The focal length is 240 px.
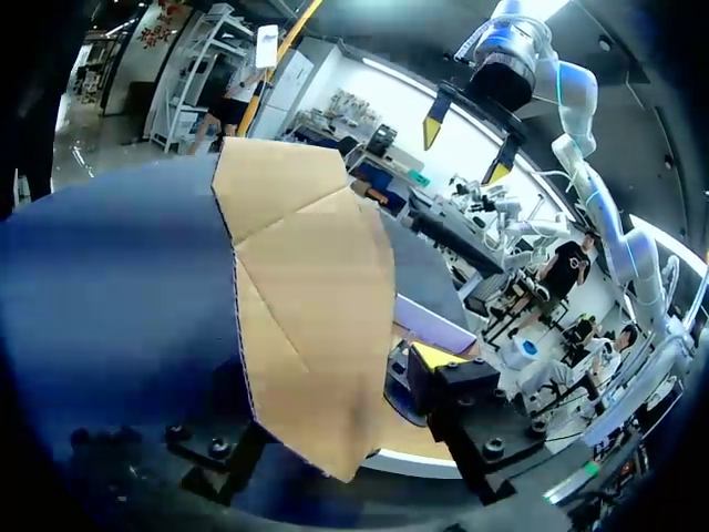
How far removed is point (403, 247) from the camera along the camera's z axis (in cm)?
55.9

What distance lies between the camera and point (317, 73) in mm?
3500

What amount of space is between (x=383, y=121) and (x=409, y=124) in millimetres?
527

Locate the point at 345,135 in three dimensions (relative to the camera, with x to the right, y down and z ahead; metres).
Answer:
(-0.221, -2.449, 4.134)

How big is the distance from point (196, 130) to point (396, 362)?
337.6 centimetres

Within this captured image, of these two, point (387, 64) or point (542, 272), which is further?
point (387, 64)

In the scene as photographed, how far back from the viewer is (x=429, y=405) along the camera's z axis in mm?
78

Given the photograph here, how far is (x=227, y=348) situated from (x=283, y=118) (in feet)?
15.744

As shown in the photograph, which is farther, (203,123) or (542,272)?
(542,272)

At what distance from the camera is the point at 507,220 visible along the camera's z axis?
50.68 inches

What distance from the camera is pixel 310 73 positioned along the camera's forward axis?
3.484m

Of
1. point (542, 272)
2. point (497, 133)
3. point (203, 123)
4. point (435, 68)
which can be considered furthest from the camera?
point (497, 133)

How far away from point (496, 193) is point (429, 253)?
183.9cm

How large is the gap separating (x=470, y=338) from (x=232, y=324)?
0.954 ft

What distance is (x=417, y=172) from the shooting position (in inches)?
168.74

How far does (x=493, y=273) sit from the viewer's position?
4.409 feet

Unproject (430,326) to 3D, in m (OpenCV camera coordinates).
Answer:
(0.098, 0.087, 0.290)

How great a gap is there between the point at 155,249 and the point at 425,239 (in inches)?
52.73

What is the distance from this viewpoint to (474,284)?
1.450 metres

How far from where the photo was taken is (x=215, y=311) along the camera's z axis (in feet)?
0.573

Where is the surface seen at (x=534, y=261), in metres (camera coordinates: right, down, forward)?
(1.386, 0.003, 1.438)

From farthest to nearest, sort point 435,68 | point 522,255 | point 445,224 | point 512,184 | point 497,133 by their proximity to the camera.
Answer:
point 512,184, point 497,133, point 435,68, point 522,255, point 445,224
